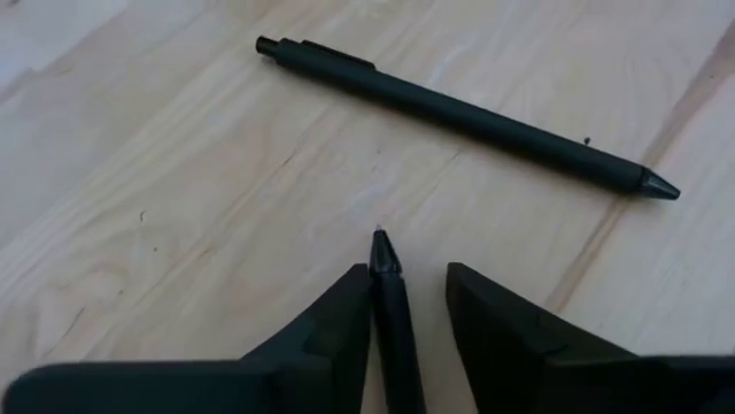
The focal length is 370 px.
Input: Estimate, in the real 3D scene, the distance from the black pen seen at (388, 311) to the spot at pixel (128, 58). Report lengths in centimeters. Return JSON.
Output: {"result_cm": 12.4}
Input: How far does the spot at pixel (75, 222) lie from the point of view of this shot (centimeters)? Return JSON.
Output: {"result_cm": 11.2}
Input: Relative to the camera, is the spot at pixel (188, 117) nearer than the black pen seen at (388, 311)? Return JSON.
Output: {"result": false}
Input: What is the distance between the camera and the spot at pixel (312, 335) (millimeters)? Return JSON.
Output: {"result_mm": 65}
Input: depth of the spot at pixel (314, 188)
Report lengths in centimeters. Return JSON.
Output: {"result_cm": 11.2}
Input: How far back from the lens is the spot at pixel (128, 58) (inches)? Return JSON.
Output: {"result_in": 5.1}
